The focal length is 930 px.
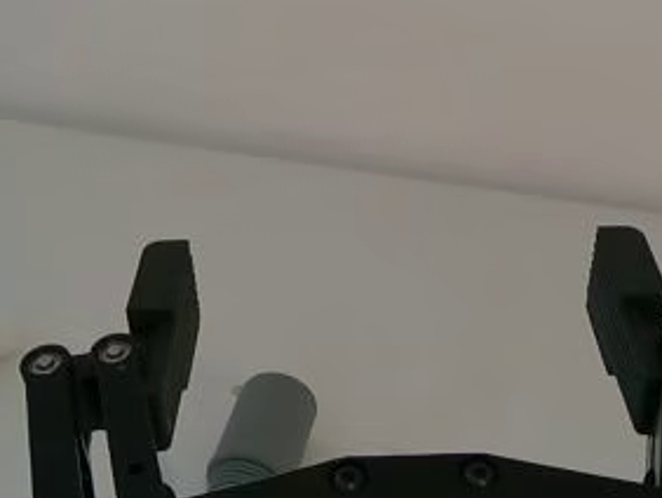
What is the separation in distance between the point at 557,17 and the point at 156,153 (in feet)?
0.710

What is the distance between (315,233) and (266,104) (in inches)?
3.55

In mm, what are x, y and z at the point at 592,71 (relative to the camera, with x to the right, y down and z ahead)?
(122, -83, 421)

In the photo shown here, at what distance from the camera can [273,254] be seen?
16.34 inches

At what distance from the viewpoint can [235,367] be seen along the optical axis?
0.354 metres

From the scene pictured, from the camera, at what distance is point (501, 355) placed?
36.3 centimetres

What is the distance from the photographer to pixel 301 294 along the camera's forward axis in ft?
1.284

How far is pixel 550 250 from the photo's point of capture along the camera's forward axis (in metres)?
0.421

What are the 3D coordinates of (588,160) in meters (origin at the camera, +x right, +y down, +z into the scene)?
(0.126, -0.043, 0.448)

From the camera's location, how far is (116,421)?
141 millimetres

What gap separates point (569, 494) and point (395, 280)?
0.287m

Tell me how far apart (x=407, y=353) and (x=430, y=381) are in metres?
0.017

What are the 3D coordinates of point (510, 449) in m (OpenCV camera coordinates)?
(0.062, 0.069, 0.325)

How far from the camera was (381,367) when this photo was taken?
35.6 cm

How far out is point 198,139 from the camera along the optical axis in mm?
506

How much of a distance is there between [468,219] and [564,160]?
5.9 centimetres

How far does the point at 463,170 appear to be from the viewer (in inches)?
18.48

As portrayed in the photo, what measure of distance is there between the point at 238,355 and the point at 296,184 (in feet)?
0.425
